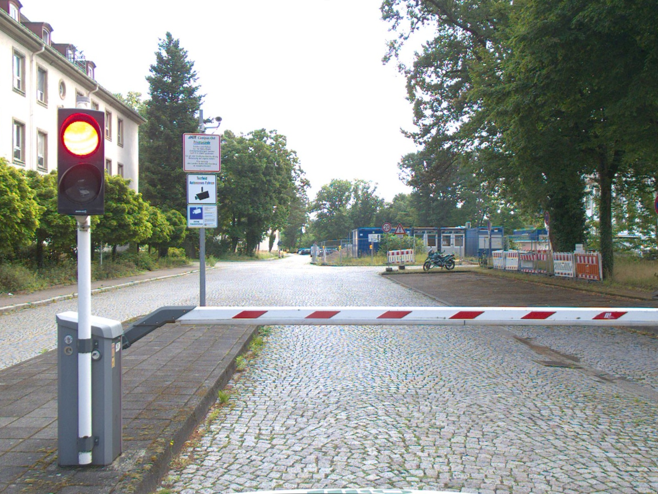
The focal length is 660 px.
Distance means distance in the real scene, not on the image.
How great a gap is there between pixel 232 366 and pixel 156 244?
43.9m

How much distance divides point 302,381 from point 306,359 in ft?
5.19

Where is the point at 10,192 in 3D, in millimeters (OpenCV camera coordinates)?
(-9766, -1579, 20310)

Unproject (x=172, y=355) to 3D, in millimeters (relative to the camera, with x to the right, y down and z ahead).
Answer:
(-2005, 1319, 8509)

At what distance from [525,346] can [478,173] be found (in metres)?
27.1

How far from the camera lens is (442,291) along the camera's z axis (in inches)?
976

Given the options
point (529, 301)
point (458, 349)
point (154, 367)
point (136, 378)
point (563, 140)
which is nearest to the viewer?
point (136, 378)

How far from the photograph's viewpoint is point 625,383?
849 cm

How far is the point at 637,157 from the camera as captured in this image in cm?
2093

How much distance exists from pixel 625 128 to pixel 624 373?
9.74 metres

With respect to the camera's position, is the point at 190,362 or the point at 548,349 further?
the point at 548,349

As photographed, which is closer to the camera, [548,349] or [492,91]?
[548,349]

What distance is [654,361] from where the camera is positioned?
995 centimetres

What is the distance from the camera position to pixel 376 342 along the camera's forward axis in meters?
11.5

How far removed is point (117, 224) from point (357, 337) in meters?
22.2

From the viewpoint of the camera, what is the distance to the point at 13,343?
10954 mm

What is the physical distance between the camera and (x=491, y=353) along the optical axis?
35.3 ft

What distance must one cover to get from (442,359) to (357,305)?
8.99 metres

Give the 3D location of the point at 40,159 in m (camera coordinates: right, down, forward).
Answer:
(-16.63, -4.76, 38.11)

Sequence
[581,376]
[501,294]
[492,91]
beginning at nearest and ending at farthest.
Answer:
[581,376] → [492,91] → [501,294]

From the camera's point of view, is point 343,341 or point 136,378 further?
point 343,341

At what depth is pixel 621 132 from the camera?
738 inches

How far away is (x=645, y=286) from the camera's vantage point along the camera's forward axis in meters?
22.5
